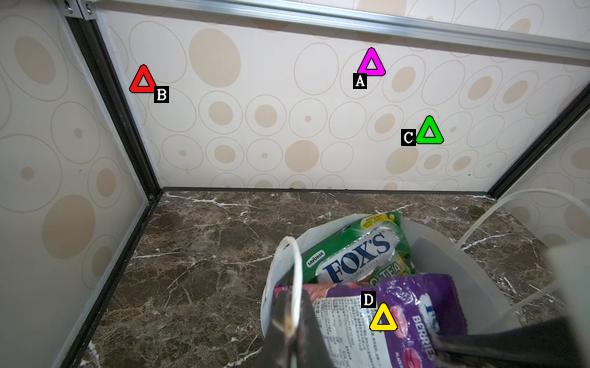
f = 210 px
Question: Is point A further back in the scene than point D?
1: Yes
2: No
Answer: 1

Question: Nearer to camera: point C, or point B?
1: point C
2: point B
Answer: 2

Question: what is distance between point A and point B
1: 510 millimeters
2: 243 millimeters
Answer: 1

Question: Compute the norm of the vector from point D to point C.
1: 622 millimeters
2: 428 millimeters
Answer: 1

